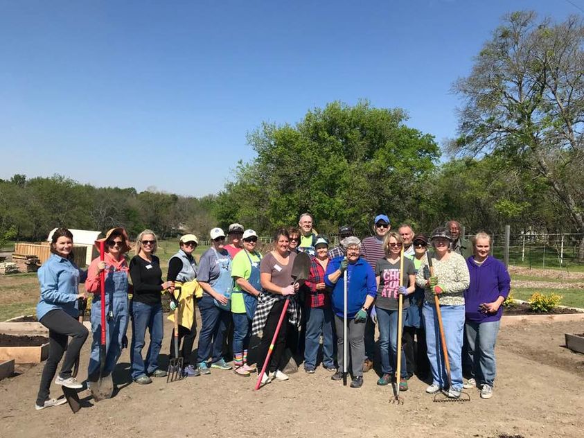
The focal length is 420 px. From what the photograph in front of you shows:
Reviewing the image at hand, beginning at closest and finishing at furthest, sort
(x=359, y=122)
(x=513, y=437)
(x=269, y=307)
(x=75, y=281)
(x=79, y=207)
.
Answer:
(x=513, y=437) → (x=75, y=281) → (x=269, y=307) → (x=359, y=122) → (x=79, y=207)

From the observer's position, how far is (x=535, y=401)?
15.3ft

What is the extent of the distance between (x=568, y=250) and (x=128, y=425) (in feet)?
97.6

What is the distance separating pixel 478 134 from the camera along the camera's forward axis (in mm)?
27766

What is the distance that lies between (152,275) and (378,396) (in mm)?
2995

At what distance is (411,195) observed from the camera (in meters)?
30.0

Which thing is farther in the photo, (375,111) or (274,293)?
(375,111)

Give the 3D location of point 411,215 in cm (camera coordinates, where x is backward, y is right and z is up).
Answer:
(-3123, 892, 28)

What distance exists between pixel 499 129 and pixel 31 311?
27573 millimetres

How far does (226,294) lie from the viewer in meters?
5.46

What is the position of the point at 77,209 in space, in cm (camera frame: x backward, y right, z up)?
(-5753, -2944, 128)

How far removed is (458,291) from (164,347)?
15.7 feet

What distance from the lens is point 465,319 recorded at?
16.0ft

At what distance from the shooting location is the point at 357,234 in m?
29.2

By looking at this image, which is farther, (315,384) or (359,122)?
(359,122)

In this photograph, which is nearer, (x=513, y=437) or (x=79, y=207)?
(x=513, y=437)

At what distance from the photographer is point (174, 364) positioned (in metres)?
5.27

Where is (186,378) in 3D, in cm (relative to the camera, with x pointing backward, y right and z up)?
(-533, -134, -202)

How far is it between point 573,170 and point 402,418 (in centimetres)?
2663

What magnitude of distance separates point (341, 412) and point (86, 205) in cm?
6402

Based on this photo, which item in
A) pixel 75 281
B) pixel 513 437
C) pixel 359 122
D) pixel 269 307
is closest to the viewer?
pixel 513 437

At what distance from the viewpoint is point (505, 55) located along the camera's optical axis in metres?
27.1

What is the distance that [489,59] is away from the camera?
2731 centimetres
